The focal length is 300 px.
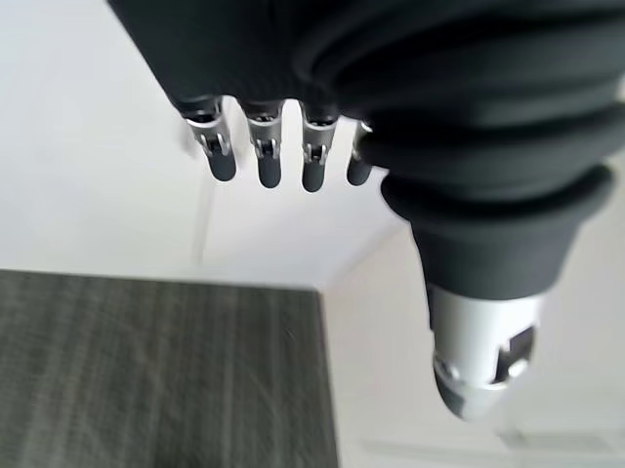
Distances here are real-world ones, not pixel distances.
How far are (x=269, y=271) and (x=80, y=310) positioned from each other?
1.371ft

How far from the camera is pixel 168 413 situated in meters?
0.619

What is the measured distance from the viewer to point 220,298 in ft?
2.522

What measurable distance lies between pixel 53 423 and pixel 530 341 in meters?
0.773

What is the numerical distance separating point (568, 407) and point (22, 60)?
676mm

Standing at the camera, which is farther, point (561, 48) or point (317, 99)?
point (317, 99)

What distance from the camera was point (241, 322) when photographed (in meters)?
0.764

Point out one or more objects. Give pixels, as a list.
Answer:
- grey striped floor (146, 371)

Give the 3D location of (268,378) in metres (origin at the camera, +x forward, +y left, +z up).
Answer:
(0.729, 0.122, -0.316)

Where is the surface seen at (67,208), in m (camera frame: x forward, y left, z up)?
(0.541, 0.450, 0.072)

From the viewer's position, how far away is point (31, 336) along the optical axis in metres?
0.582

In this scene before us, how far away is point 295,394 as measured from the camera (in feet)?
2.422

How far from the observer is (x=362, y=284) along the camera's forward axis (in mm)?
694

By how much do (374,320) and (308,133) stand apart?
549 millimetres

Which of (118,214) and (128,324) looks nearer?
(118,214)

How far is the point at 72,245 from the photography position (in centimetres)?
63.6

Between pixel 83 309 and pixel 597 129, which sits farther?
pixel 83 309

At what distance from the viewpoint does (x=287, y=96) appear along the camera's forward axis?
0.079 meters
